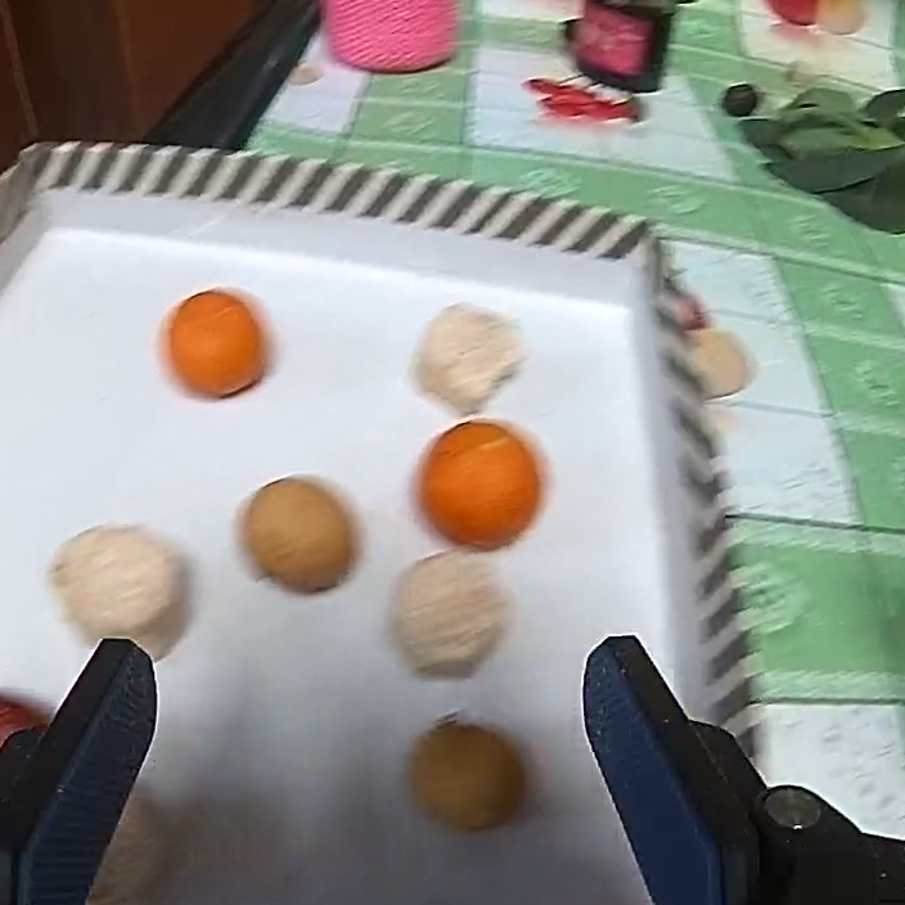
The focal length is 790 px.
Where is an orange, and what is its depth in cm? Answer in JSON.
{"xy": [481, 473], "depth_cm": 18.7}
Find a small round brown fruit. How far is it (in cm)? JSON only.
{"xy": [467, 775], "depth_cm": 14.6}
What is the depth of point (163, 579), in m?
0.170
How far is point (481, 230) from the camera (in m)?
0.257
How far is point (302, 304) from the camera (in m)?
0.257
